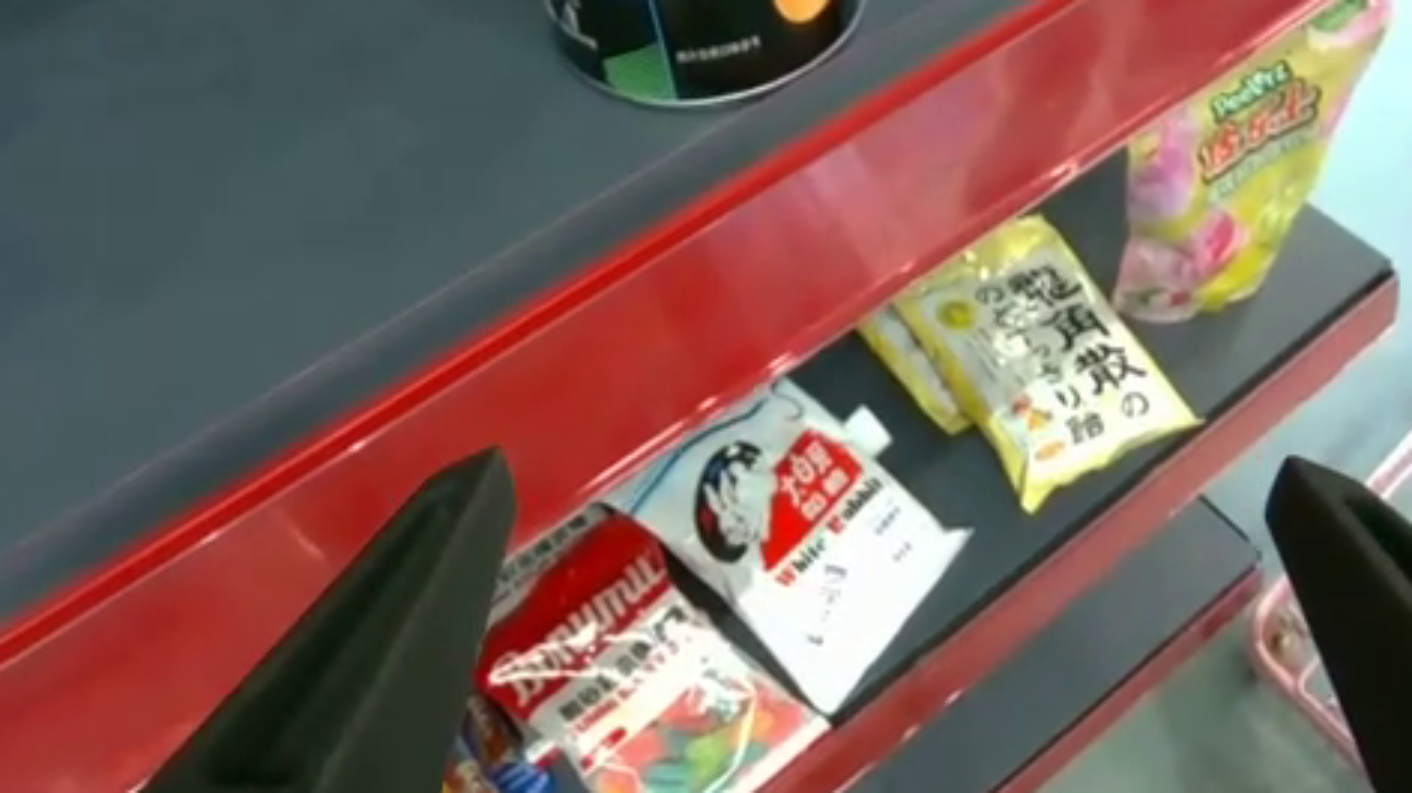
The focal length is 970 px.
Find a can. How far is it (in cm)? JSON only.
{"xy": [683, 40], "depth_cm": 17.7}
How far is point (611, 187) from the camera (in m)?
0.179
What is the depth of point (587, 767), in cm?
53.0
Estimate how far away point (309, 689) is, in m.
0.086
